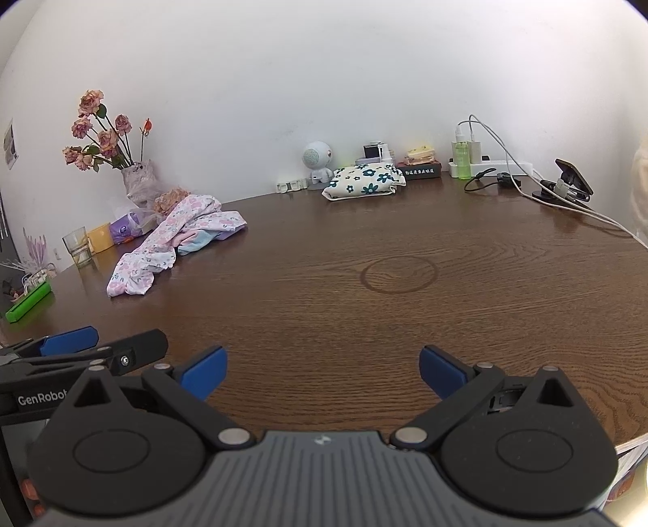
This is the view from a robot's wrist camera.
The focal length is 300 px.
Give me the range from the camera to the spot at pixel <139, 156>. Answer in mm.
~916 mm

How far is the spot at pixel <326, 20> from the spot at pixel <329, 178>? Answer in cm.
~48 cm

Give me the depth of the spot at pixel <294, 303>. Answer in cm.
~28 cm

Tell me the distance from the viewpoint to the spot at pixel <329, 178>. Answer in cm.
~81 cm

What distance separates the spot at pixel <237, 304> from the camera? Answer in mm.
~304 mm

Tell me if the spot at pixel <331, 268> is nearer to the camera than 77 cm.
Yes

